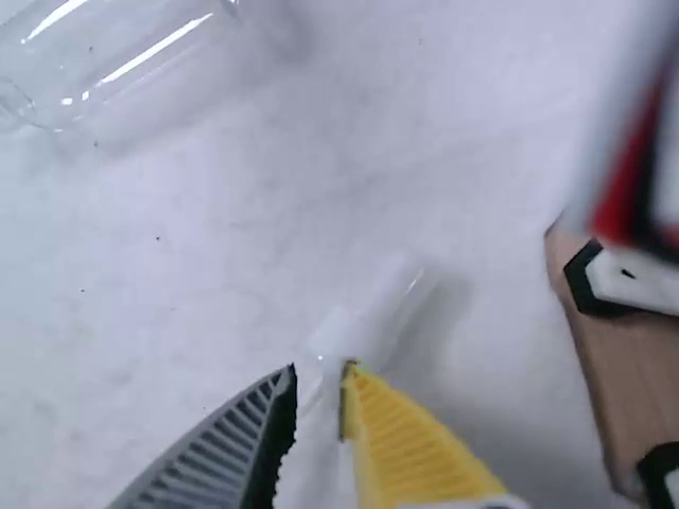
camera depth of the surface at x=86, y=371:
19.3 centimeters.
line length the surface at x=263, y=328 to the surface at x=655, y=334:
11.3 centimeters.
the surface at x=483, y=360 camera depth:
13.7 centimeters.
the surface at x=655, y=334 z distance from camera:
11.8 centimeters.
